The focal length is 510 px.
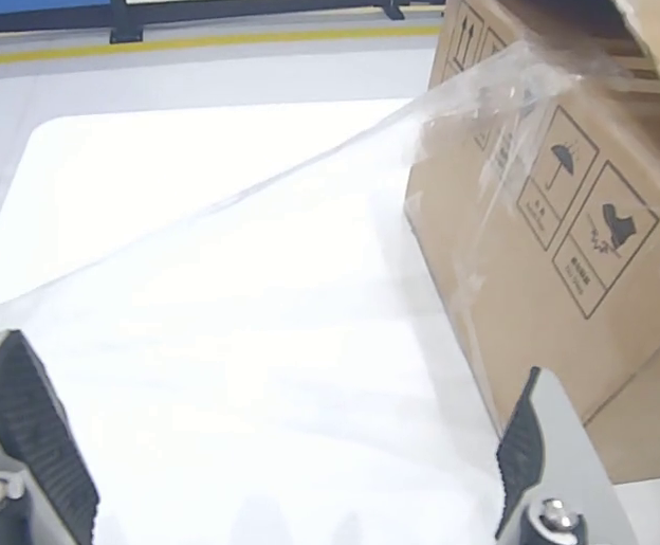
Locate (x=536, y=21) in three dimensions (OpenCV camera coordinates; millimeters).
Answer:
(91, -111, 248)

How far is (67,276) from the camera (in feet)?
1.113

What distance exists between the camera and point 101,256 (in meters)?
0.356

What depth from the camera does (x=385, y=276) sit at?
36.1 cm

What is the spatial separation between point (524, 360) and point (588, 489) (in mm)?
159

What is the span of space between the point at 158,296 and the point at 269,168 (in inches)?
6.46

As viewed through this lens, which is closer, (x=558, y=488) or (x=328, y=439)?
(x=558, y=488)

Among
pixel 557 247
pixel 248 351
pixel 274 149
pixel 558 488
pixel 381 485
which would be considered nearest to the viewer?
pixel 558 488

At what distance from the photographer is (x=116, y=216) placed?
0.389 m

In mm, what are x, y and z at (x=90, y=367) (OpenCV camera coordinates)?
(-144, 56, 287)

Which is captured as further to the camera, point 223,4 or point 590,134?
point 223,4

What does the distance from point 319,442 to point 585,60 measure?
0.210m

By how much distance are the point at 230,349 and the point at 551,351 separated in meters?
0.177

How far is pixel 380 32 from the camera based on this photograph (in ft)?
7.584

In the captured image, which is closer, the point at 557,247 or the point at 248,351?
the point at 557,247

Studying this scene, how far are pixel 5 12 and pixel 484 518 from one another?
255.2 centimetres

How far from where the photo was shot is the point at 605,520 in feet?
0.288

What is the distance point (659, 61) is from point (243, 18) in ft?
7.838

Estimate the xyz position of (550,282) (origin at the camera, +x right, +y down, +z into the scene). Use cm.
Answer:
(9.3, 0.5, 22.4)

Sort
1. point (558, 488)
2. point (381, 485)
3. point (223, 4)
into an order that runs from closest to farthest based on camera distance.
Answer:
point (558, 488), point (381, 485), point (223, 4)

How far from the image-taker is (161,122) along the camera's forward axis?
48.9 centimetres

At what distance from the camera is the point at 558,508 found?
0.086m

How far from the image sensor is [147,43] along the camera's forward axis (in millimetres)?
2157
